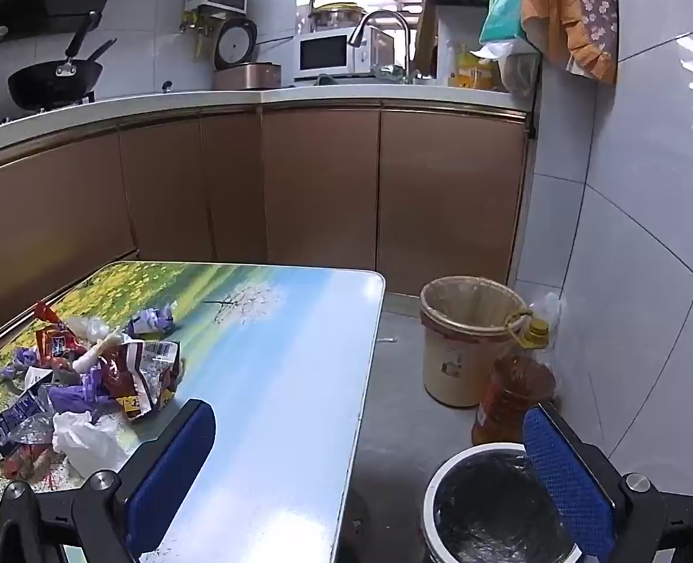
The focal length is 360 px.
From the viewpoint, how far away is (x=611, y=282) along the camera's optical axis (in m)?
0.527

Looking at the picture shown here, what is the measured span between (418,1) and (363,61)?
1.622 feet

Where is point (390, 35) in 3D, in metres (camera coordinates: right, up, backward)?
(0.185, 1.164, -1.414)

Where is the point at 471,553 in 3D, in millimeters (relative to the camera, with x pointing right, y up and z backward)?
(220, -494, -493)

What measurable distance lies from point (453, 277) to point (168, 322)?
0.751 meters

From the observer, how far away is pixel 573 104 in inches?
26.54

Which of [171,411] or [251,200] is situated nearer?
[171,411]

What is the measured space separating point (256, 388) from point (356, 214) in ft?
3.100

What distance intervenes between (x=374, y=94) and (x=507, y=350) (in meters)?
0.834

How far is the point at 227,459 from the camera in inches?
10.49

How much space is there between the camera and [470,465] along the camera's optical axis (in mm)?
475

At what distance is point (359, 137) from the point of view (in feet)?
3.623

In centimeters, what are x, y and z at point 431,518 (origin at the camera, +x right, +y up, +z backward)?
(10.6, -30.3, -38.2)

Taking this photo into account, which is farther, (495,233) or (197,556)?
(495,233)

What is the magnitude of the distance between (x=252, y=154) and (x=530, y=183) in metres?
0.921

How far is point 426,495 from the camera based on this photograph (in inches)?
16.43

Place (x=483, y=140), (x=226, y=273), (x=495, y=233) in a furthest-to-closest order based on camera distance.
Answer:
(x=495, y=233) → (x=483, y=140) → (x=226, y=273)

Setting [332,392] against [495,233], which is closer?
[332,392]

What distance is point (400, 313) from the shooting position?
1327 mm

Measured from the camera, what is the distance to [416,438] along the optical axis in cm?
81.2

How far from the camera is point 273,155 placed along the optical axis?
1.240 metres

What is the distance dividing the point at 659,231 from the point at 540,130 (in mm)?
490

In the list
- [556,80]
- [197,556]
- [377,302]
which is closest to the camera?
[197,556]
